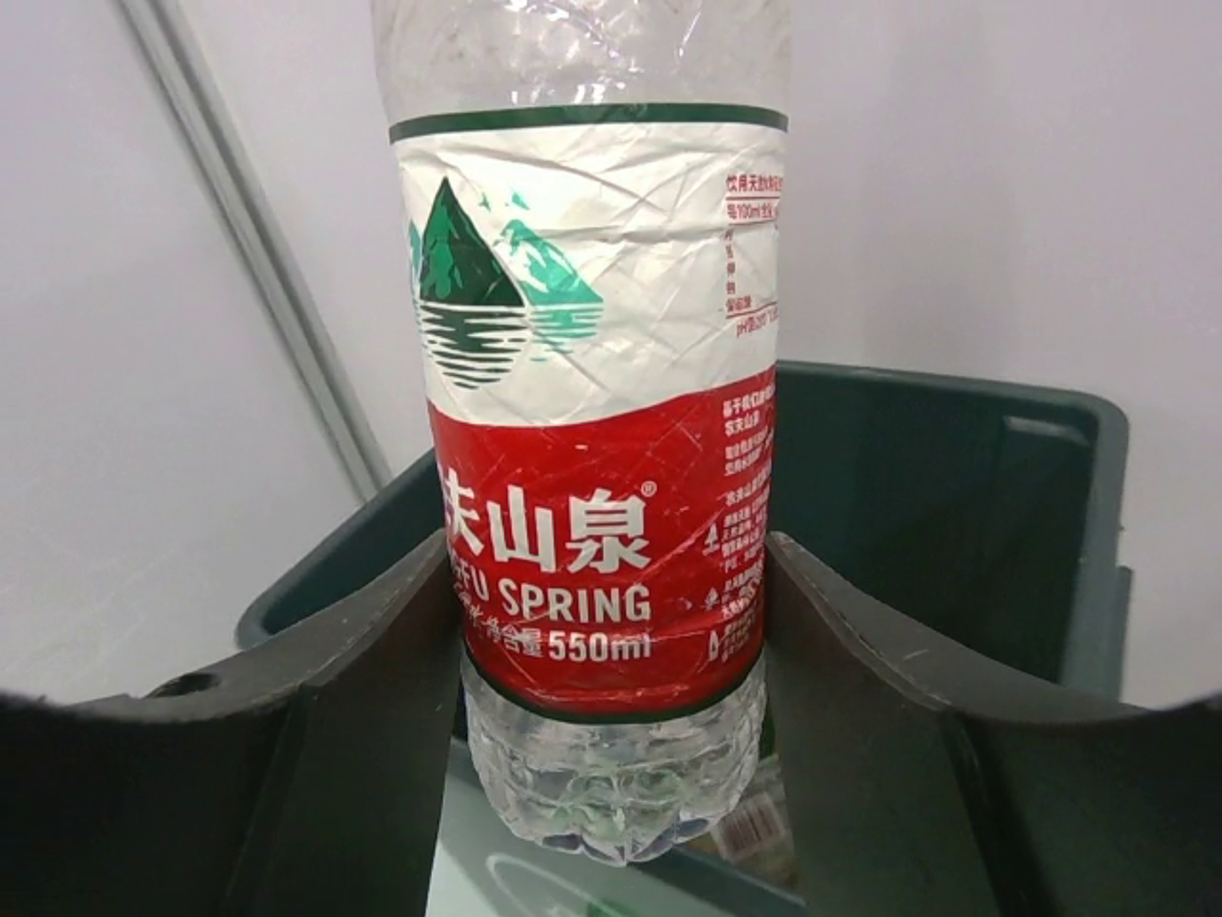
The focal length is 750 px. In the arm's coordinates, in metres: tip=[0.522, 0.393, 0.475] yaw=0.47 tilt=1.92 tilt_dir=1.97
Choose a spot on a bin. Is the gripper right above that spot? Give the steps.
Bin: pixel (961, 497)
Spot straight below the gripper: (694, 853)
Offset right in the picture ≈ 0.147 m
Offset up in the picture ≈ 0.198 m
Picture right, in the arm's axes = (cos(yaw), sin(yaw)) = (cos(0.47), sin(0.47)) = (0.892, 0.453)
Picture up, in the arm's axes = (-sin(yaw), cos(yaw)) = (-0.453, 0.892)
Move = offset right × picture right + offset up × picture up = 0.147 × (0.892, 0.453) + 0.198 × (-0.453, 0.892) = (0.041, 0.243) m
Goal = tip + move = (0.522, 0.393) + (0.041, 0.243) = (0.563, 0.636) m
Distance to move = √(0.041² + 0.243²) = 0.246 m
Lined up (within 0.02 m)? 0.246 ≥ 0.02, so no
